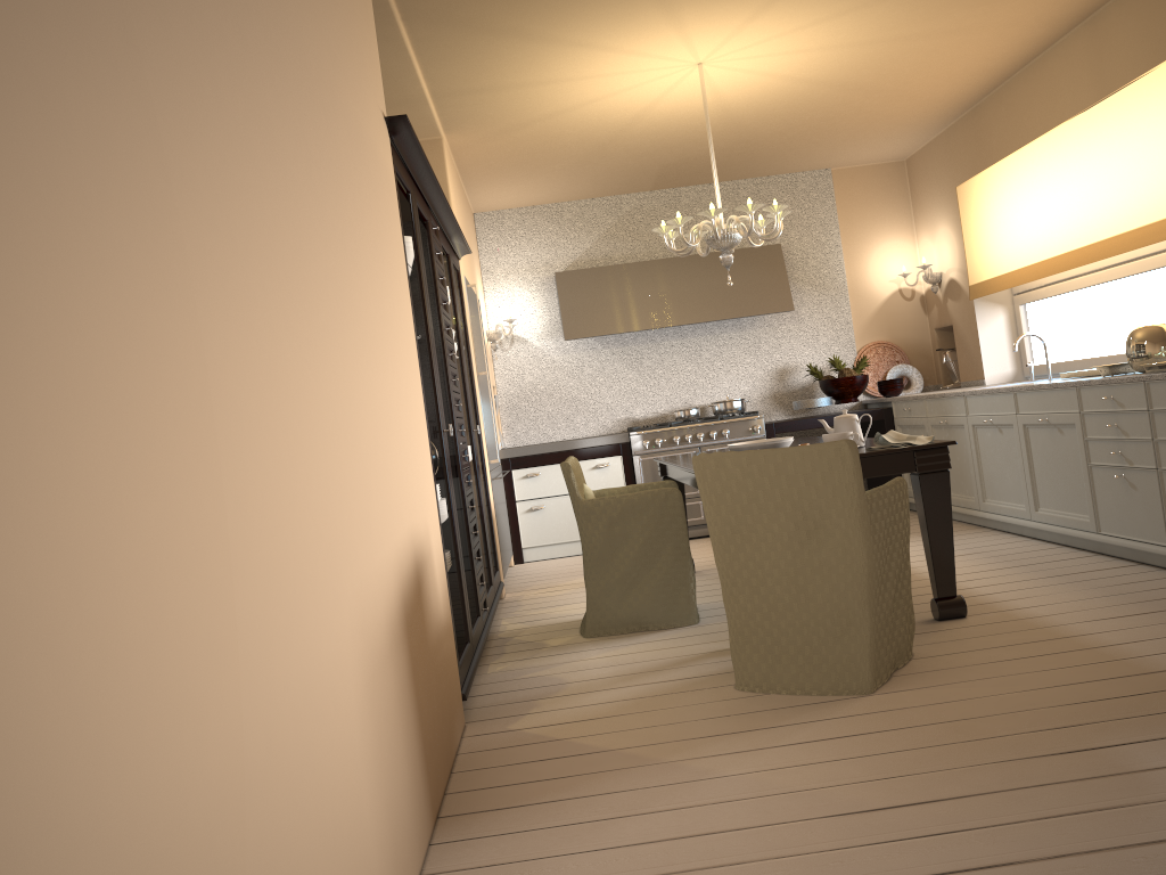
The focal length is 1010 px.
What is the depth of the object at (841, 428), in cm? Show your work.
Endpoints: (819, 422), (872, 423)
Real size ≈ 21.4 cm
Apparent size = √((872 − 819)² + (423 − 422)²) = 53 px
Depth = focal length × real size ÷ apparent size = 1010 × 21.4 ÷ 53 = 407.8 cm
